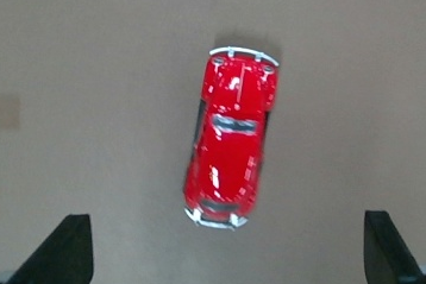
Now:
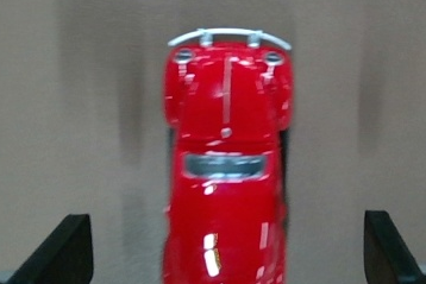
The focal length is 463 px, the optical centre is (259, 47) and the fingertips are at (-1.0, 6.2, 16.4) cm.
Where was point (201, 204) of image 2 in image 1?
[218, 145]
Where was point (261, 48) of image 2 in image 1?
[261, 62]
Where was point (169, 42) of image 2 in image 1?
[209, 51]
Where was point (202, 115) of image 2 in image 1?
[225, 96]
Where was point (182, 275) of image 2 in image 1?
[197, 186]
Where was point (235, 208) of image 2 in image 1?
[234, 150]
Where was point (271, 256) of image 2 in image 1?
[250, 183]
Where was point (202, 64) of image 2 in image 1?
[228, 67]
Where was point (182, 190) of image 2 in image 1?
[208, 136]
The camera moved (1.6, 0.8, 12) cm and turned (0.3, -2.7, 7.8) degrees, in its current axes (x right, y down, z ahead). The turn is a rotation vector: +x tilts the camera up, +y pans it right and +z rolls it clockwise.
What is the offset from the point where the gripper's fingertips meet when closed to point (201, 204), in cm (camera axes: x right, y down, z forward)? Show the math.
Same point in image 1: (218, 145)
Lens distortion: small
Corrected for the turn = (218, 145) rotated by (-0.3, 2.7, -7.8) degrees = (254, 150)
Shift in y = 150 - 204 = -54 px
Pixels from centre = 150 - 47 = 103 px
Depth = (focal length · move down - pixels from centre · move ahead) / shift = (463 · 0.8 - 103 · 12) / (-54) = (370.4 - 1236) / (-54) = -865.6 / (-54) = 16.0 cm
Right of the camera = (x - centre x) · depth / focal length = (201 - 259) · 16.0 / 463 = -2.0 cm
Down from the camera = (y - centre y) · depth / focal length = (204 - 47) · 16.0 / 463 = 5.4 cm
Offset = (right, down, depth) - fingertips = (-2.0, 5.4, 16.0) - (-1.0, 6.2, 16.4) = (-1.0, -0.8, -0.4) cm
Between the fingers? yes
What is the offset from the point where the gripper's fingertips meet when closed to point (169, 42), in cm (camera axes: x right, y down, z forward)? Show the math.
Same point in image 1: (209, 51)
Lens distortion: small
Corrected for the turn = (209, 51) rotated by (-0.3, 2.7, -7.8) degrees = (232, 59)
Shift in x = 232 - 169 = 63 px
Pixels from centre = 232 - 259 = -27 px
Depth = (focal length · move right - pixels from centre · move ahead) / shift = (463 · 1.6 - (-27) · 12) / 63 = (740.8 - (-324)) / 63 = 1064.8 / 63 = 16.9 cm
Right of the camera = (x - centre x) · depth / focal length = (169 - 259) · 16.9 / 463 = -3.3 cm
Down from the camera = (y - centre y) · depth / focal length = (42 - 47) · 16.9 / 463 = -0.2 cm
Offset = (right, down, depth) - fingertips = (-3.3, -0.2, 16.9) - (-1.0, 6.2, 16.4) = (-2.3, -6.4, 0.5) cm
Between the fingers? no
